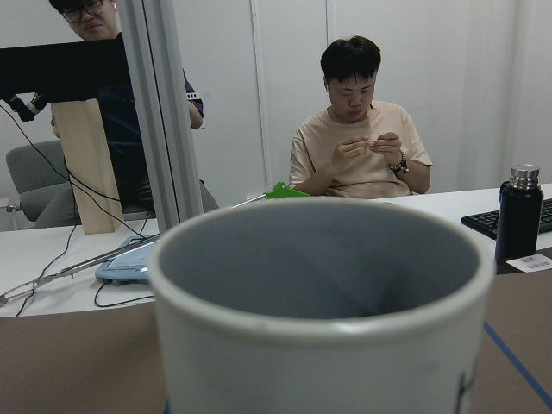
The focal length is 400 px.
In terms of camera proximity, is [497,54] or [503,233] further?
[497,54]

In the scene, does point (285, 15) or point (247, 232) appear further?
point (285, 15)

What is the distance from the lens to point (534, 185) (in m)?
0.751

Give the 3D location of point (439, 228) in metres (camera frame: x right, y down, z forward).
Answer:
(0.049, 0.007, 0.122)

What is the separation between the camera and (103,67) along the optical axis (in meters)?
1.068

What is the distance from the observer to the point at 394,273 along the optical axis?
135 millimetres

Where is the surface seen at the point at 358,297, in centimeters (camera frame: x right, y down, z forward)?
(2.9, 3.3, 14.4)

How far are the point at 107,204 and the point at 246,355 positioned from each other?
1.240 m

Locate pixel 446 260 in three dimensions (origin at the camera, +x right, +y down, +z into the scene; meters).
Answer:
(0.051, 0.016, 0.121)

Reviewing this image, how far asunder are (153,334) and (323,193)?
101.8 cm

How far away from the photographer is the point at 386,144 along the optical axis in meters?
1.279

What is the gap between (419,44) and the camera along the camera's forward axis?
7.697ft

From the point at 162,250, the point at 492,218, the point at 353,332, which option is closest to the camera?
the point at 353,332

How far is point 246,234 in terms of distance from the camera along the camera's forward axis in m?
0.135

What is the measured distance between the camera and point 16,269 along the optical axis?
1.027 m

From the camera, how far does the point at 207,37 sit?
2220 mm

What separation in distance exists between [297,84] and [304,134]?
3.093 feet

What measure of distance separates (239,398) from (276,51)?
94.43 inches

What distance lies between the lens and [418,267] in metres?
0.129

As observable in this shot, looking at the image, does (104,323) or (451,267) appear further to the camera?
(104,323)

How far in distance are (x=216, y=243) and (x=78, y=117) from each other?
3.778 ft

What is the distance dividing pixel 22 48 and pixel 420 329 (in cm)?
127.0

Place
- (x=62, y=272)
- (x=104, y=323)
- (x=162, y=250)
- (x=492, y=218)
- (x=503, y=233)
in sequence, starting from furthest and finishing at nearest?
(x=492, y=218), (x=62, y=272), (x=503, y=233), (x=104, y=323), (x=162, y=250)
